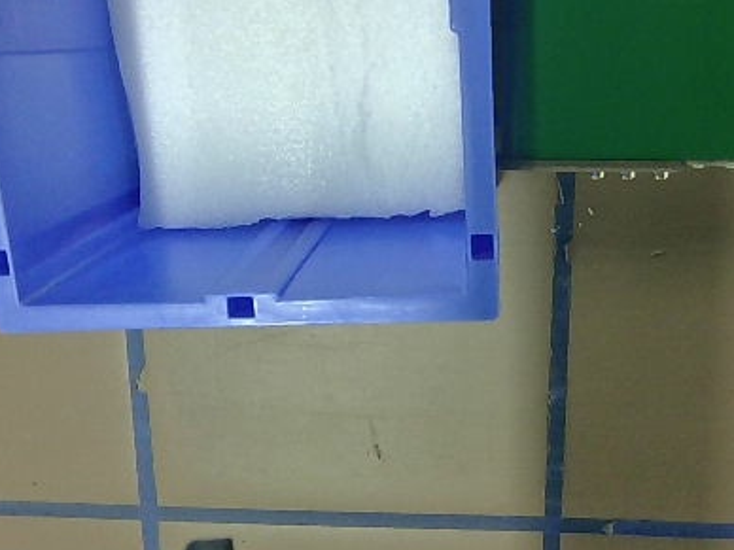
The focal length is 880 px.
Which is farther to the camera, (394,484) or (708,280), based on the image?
(394,484)

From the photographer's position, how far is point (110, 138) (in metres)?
0.433

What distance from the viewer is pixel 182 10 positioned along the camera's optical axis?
1.374ft

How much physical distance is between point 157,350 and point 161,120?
139 millimetres

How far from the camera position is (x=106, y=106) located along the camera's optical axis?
42.8cm

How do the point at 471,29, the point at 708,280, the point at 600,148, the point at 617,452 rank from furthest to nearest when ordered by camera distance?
the point at 617,452 → the point at 708,280 → the point at 600,148 → the point at 471,29

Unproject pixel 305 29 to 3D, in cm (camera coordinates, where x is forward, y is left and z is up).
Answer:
(41.4, 2.9, 11.6)

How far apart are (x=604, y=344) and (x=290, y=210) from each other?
0.185 meters

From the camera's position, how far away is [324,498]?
1.707 ft

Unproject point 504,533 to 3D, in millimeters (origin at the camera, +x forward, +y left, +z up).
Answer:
(514, -80, -151)

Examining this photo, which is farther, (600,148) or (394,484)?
(394,484)

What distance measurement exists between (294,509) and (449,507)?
3.59 inches

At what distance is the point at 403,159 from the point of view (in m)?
0.426

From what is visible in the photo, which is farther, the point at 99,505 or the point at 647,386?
the point at 99,505

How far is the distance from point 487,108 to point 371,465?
0.266m

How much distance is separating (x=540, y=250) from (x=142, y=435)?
25.3 cm

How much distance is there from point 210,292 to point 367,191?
112mm

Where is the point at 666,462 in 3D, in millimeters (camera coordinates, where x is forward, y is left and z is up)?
(489, -169, -106)

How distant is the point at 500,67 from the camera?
14.78 inches

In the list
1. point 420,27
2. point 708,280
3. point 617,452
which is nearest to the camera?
point 420,27

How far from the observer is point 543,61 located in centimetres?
37.2

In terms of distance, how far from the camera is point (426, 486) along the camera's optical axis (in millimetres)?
511

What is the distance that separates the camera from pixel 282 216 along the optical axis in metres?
0.442
